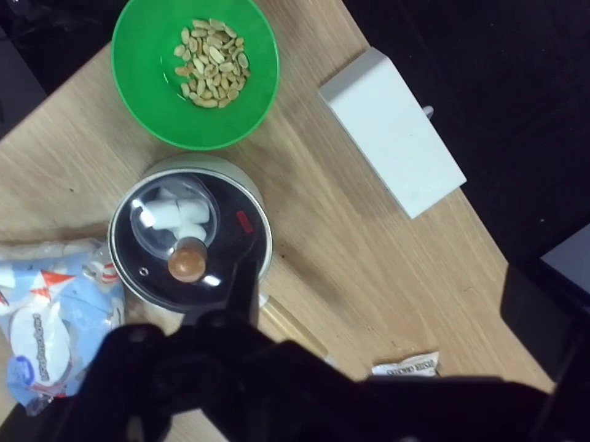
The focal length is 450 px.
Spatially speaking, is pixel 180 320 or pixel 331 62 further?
pixel 180 320

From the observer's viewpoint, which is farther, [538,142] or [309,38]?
[538,142]

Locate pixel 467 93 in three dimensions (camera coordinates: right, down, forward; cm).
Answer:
(49.0, -36.4, 127.8)

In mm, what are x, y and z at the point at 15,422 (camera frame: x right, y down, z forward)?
(-335, 243, 544)

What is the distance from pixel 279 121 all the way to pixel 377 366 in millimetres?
384

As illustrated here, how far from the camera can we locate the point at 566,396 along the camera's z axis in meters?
0.080

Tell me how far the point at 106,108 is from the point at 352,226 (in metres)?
0.319

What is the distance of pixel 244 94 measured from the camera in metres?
0.482

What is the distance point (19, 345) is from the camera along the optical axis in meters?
0.500

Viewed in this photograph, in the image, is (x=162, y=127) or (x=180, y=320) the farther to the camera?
(x=180, y=320)

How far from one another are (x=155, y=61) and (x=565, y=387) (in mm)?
477

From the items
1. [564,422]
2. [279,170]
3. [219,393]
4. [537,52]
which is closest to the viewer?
[564,422]

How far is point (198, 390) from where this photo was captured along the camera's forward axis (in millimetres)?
115

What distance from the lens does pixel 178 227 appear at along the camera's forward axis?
47.2 centimetres

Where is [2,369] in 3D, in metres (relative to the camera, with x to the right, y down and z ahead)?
(-0.379, 0.193, 0.588)

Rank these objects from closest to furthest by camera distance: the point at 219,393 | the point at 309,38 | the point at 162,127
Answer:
the point at 219,393 < the point at 162,127 < the point at 309,38

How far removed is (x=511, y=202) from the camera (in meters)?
1.399

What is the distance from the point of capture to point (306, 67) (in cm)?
50.5

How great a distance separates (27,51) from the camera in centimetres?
50.8

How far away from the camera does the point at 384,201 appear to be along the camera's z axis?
57.2 centimetres

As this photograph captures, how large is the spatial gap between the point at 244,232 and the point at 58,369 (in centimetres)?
26.2

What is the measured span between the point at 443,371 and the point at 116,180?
1.752 feet

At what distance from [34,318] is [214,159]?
263 millimetres
